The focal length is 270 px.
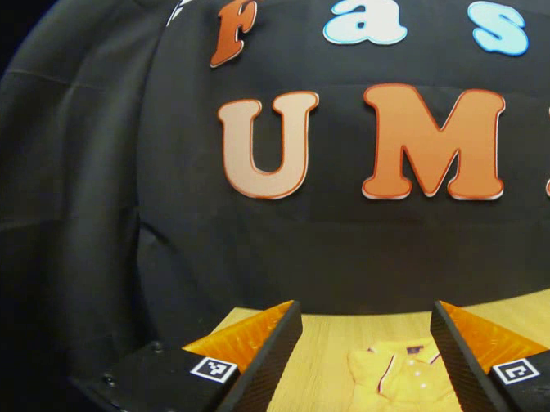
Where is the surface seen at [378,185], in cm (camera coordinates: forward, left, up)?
(58.7, -24.5, 5.6)

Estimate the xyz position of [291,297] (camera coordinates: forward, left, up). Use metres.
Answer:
(0.726, -0.033, -0.300)

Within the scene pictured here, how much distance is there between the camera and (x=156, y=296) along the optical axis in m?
0.750

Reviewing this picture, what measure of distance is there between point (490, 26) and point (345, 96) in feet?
1.822

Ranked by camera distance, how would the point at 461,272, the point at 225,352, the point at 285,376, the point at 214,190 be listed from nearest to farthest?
the point at 225,352 → the point at 285,376 → the point at 461,272 → the point at 214,190

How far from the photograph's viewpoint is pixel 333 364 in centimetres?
47.3

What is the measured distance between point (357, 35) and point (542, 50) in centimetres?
62.4

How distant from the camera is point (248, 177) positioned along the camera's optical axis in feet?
2.336

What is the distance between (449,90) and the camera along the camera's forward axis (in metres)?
0.489

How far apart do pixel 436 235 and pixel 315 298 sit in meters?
0.393

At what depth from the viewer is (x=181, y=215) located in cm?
79.5

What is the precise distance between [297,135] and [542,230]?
0.771 metres

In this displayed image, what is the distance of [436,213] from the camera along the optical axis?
0.555 metres

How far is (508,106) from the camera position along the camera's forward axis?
1.422 feet

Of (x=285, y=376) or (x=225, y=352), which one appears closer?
(x=225, y=352)

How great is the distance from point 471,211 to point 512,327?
38.1 cm

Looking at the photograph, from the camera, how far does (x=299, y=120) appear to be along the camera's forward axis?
0.639 meters

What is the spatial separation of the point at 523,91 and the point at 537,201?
0.373 metres

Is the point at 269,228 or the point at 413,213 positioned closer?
the point at 413,213

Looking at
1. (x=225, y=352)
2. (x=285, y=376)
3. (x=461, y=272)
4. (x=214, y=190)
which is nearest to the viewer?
(x=225, y=352)

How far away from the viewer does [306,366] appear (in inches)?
18.69

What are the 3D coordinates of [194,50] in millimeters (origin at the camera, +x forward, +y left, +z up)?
(766, 353, 603)

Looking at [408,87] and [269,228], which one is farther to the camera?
[269,228]
